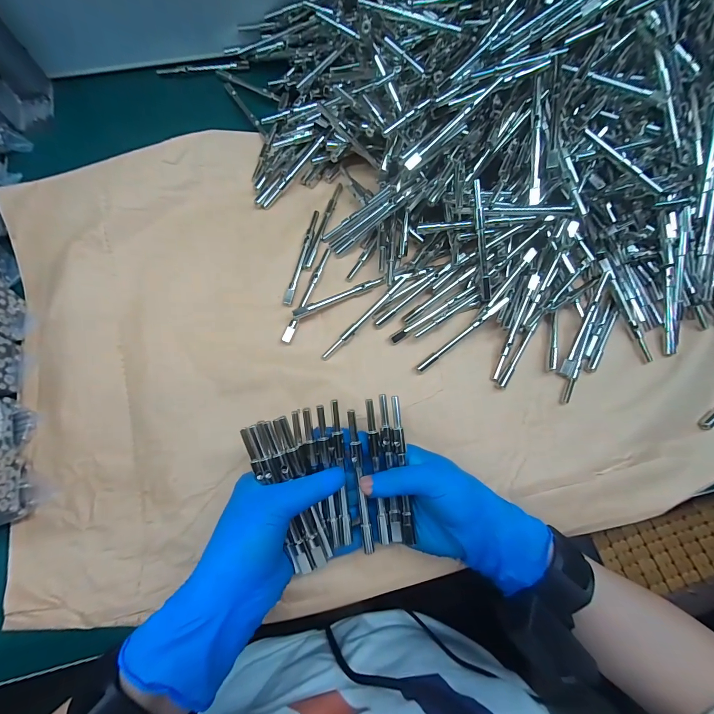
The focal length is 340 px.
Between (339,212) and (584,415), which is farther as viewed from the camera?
(339,212)

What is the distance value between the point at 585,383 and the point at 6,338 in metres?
0.545

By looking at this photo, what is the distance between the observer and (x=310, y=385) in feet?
1.052

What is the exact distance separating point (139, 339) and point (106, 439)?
0.308ft

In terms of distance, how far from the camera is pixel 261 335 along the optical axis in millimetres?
332

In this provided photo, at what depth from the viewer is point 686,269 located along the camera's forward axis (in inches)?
13.54

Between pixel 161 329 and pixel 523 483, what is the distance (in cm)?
36.5

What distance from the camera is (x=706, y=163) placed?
1.104 feet

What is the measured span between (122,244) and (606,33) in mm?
508

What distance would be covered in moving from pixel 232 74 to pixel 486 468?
54.8 cm

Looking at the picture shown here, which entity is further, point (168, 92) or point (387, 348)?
point (168, 92)

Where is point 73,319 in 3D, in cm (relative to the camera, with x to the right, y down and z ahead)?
(-26.9, -3.5, 31.9)

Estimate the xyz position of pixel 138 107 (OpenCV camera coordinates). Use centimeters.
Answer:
(-27.6, -31.5, 42.4)

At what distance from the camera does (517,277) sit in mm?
342

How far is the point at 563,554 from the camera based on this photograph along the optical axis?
258mm

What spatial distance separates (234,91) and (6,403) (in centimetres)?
41.7

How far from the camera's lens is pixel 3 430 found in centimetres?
28.3

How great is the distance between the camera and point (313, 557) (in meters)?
0.245

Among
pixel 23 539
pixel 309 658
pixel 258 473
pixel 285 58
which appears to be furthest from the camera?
pixel 285 58

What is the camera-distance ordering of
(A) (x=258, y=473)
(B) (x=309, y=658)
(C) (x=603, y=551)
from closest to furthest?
(A) (x=258, y=473) < (B) (x=309, y=658) < (C) (x=603, y=551)

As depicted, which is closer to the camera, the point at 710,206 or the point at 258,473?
the point at 258,473

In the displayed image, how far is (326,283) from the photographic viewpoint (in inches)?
13.95

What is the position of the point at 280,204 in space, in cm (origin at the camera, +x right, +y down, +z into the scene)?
(-8.5, -17.1, 37.5)
